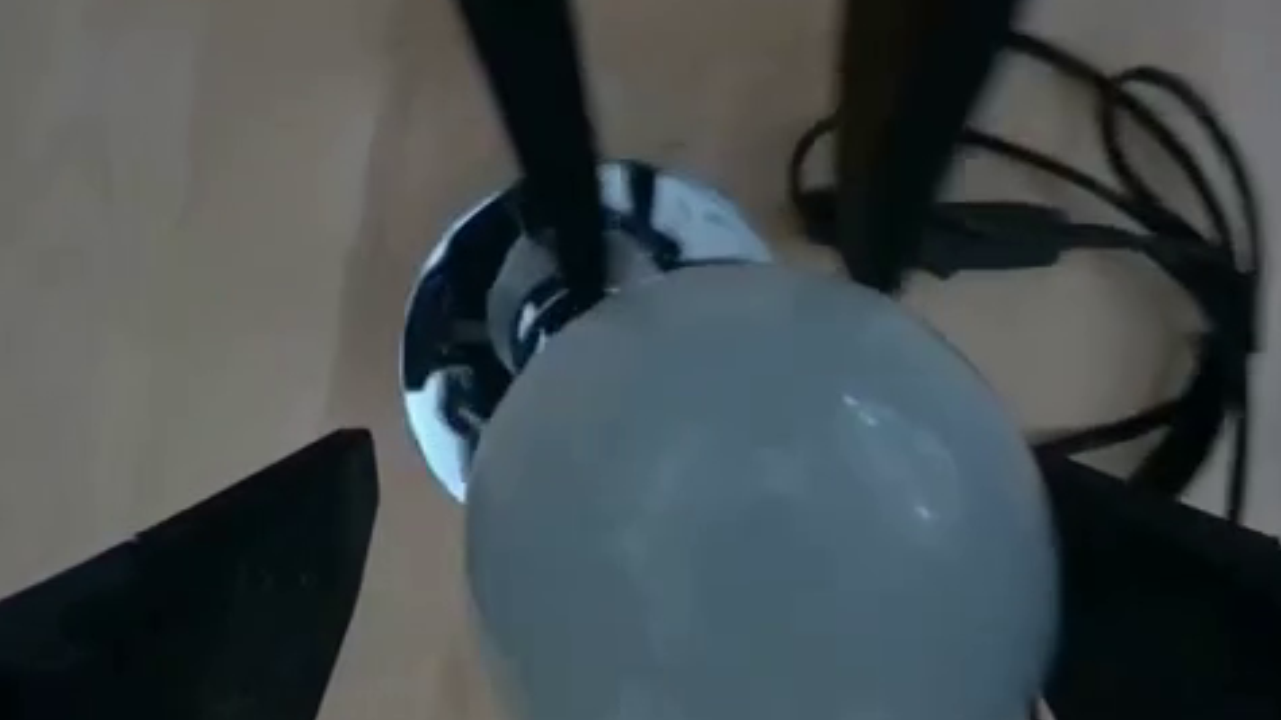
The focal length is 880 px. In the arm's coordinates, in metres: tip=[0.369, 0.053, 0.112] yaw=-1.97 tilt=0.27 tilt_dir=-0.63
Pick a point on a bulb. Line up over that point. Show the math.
Bulb: at (759, 556)
Where the gripper would land: (663, 451)
Offset right in the picture ≈ 0.002 m
Offset up in the picture ≈ 0.001 m
Picture right, in the arm's axes = (cos(yaw), sin(yaw)) = (cos(-1.97), sin(-1.97)) = (-0.389, -0.921)
Picture up, in the arm's axes = (-sin(yaw), cos(yaw)) = (0.921, -0.389)
Move = offset right × picture right + offset up × picture up = 0.002 × (-0.389, -0.921) + 0.001 × (0.921, -0.389) = (0.000, -0.002) m
Target = tip + move = (0.369, 0.053) + (0.000, -0.002) = (0.369, 0.051) m
Length of the move = √(0.000² + (-0.002)²) = 0.002 m
Lined up to begin with (within 0.02 m)? 0.002 < 0.02, so yes
